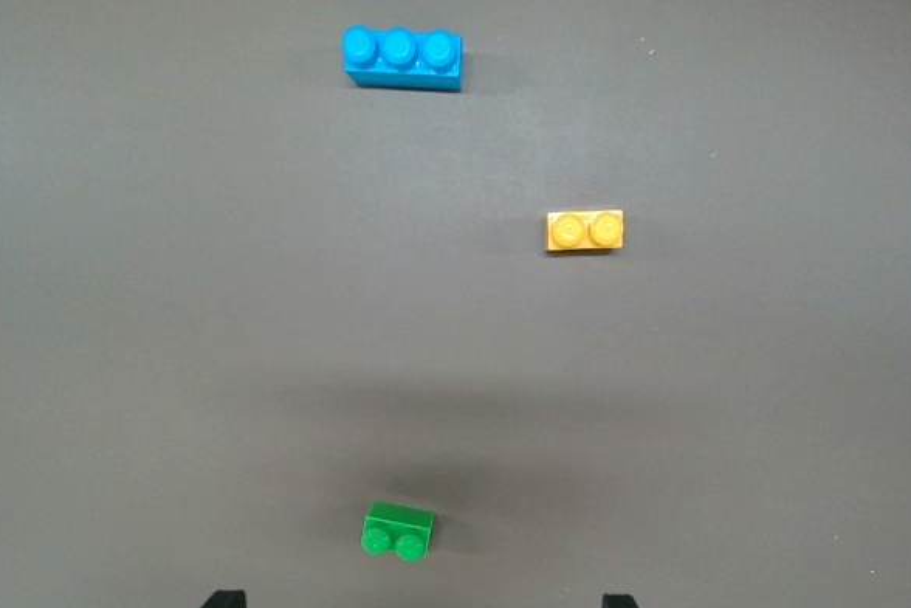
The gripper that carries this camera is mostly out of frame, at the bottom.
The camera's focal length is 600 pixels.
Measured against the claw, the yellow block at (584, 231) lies right.
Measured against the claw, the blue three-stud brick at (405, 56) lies left.
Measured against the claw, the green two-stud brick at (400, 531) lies left.
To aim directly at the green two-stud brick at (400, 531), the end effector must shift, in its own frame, down.
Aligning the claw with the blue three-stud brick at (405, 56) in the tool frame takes 3.7 cm to the left and 28.7 cm up.
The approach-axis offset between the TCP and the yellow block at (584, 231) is 34.2 cm.
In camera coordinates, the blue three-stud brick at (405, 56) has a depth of 46.7 cm.
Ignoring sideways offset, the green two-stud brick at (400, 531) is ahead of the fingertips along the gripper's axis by 38.6 cm.
